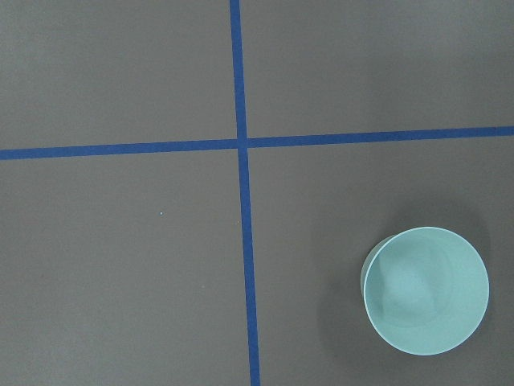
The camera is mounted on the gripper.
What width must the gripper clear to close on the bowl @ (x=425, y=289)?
12.0 cm
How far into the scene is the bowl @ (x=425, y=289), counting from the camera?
39.0 cm
